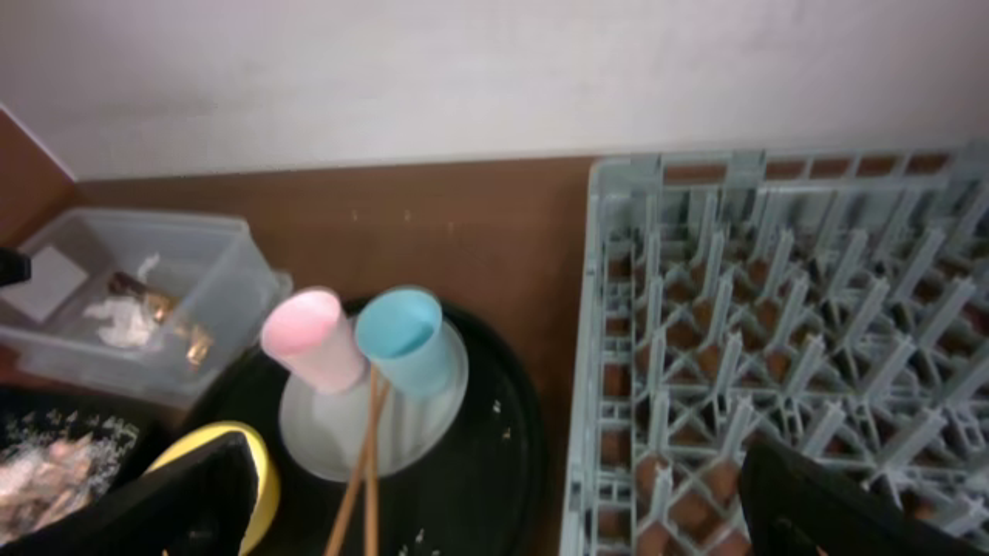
Query: in the photo, does the round black tray @ (461, 499) have to go down or up to get to the blue cup?
Result: Up.
Query: Would the blue cup be too wide for fingers opened to 5 inches?
Result: Nope.
